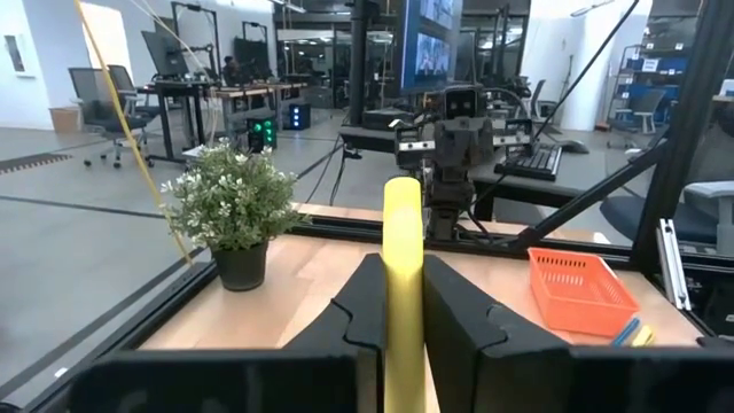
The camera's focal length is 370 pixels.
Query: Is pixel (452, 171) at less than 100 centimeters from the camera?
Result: yes
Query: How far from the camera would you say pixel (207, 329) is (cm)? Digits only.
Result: 48.4
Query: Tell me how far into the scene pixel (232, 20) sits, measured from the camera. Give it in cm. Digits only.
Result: 460.8
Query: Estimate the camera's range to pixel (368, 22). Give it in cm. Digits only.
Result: 113.5
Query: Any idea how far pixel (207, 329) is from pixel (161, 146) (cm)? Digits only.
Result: 457.4
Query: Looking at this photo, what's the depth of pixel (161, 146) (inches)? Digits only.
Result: 171.6
